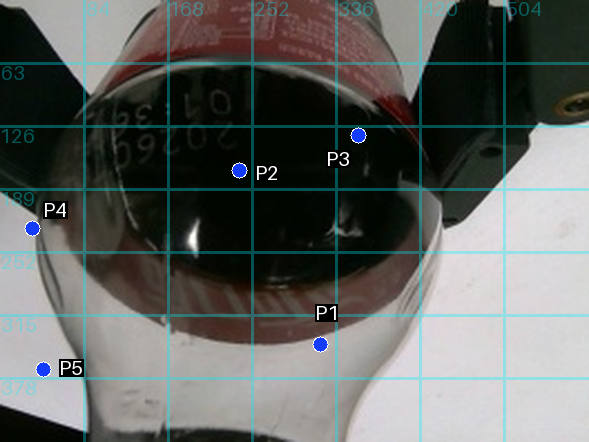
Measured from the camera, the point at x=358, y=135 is 7 cm away.
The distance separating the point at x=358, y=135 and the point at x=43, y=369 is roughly 37 cm.
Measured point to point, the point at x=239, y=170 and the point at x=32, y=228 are 24 cm apart.
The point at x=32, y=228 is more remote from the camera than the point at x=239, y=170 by 20 cm.
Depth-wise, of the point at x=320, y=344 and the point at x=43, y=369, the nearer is the point at x=320, y=344.
